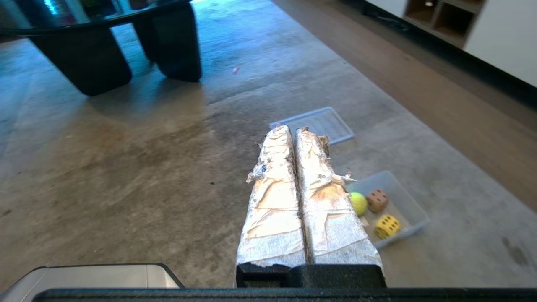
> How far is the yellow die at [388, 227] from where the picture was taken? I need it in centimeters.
70.5 cm
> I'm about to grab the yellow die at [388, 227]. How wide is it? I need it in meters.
0.065 m
